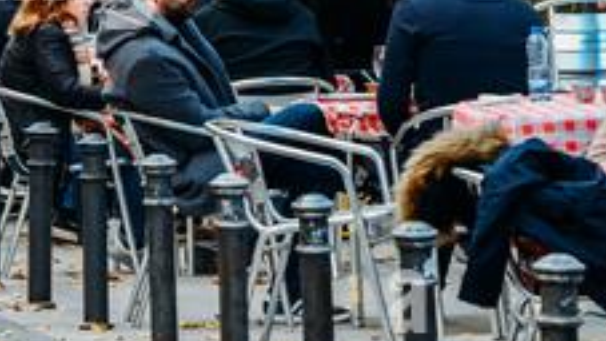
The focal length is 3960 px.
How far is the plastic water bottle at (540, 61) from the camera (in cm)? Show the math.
Edge pixels: (538, 27), (540, 95)
Physical size ~ 26.8 cm
Size in the image = sqrt((540 - 538)**2 + (95 - 27)**2) = 68 px
Depth = focal length * physical size / size in the image = 3960 * 26.8 / 68 = 1560.7 cm
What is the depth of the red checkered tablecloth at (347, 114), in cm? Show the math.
Edge pixels: (316, 103), (377, 103)
Physical size ~ 25.5 cm
Size in the image = 377 - 316 = 61 px
Depth = focal length * physical size / size in the image = 3960 * 25.5 / 61 = 1655.4 cm
